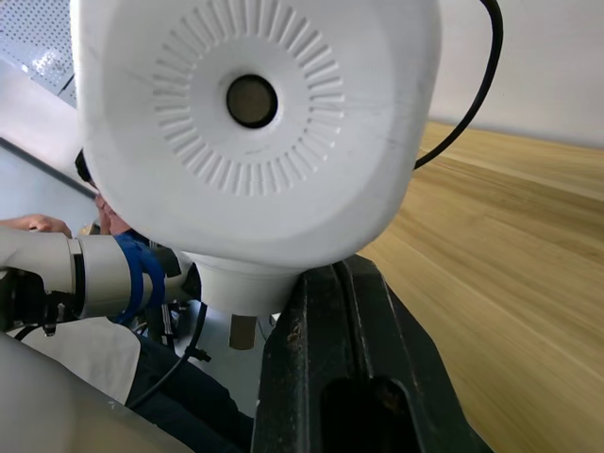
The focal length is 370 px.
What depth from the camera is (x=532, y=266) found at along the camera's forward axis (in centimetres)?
34.7

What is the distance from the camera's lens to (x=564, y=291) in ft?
1.03

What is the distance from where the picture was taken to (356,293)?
70mm

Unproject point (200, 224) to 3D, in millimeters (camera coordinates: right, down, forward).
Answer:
(-17, -1, 61)

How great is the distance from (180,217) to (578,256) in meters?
0.38

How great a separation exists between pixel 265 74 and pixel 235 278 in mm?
38

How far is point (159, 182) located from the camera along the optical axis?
0.199 feet

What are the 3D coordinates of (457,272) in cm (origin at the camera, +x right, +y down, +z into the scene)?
(16.8, 4.9, 40.0)

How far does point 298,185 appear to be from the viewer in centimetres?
6.2

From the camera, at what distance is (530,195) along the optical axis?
1.295ft

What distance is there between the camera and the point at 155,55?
0.183 feet

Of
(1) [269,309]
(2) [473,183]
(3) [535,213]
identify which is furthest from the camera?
(2) [473,183]

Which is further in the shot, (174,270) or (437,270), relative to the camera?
(437,270)

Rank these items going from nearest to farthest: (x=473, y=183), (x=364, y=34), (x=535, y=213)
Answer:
(x=364, y=34)
(x=535, y=213)
(x=473, y=183)

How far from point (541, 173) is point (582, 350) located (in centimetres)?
20.3

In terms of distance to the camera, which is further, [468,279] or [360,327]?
[468,279]

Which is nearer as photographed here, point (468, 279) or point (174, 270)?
point (174, 270)

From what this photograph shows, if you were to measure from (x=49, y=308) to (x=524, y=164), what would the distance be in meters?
0.49

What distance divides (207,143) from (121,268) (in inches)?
10.21

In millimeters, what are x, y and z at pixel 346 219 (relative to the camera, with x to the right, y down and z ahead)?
(7, -1, 62)

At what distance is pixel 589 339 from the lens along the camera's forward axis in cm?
28.3

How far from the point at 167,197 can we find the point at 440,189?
0.48m

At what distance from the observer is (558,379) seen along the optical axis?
282 mm
